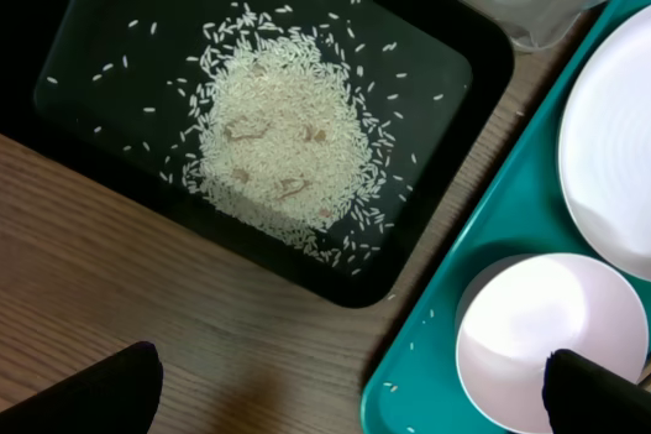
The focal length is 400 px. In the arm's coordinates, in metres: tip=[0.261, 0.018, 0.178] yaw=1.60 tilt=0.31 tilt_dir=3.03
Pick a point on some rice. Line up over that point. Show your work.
Rice: at (282, 147)
Going straight down, the gripper lands at: (341, 233)
Offset right in the picture ≈ -0.038 m
Offset up in the picture ≈ 0.058 m
Picture right, in the arm's axes = (cos(yaw), sin(yaw)) = (cos(1.60), sin(1.60)) = (-0.029, 1.000)
Picture up, in the arm's axes = (-sin(yaw), cos(yaw)) = (-1.000, -0.029)
Move = offset right × picture right + offset up × picture up = -0.038 × (-0.029, 1.000) + 0.058 × (-1.000, -0.029) = (-0.057, -0.040) m
New position = tip + move = (0.261, 0.018) + (-0.057, -0.040) = (0.204, -0.022) m
Length of the move = √((-0.057)² + (-0.040)²) = 0.070 m
Lined up to begin with (within 0.02 m)? 0.070 ≥ 0.02, so no
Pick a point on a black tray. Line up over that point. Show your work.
Black tray: at (445, 80)
Going straight down, the gripper lands at: (341, 233)
Offset right in the picture ≈ 0.068 m
Offset up in the picture ≈ 0.103 m
Picture right, in the arm's axes = (cos(yaw), sin(yaw)) = (cos(1.60), sin(1.60)) = (-0.029, 1.000)
Picture up, in the arm's axes = (-sin(yaw), cos(yaw)) = (-1.000, -0.029)
Move = offset right × picture right + offset up × picture up = 0.068 × (-0.029, 1.000) + 0.103 × (-1.000, -0.029) = (-0.105, 0.065) m
New position = tip + move = (0.261, 0.018) + (-0.105, 0.065) = (0.156, 0.083) m
Length of the move = √((-0.105)² + 0.065²) = 0.123 m
Lined up to begin with (within 0.02 m)? 0.123 ≥ 0.02, so no
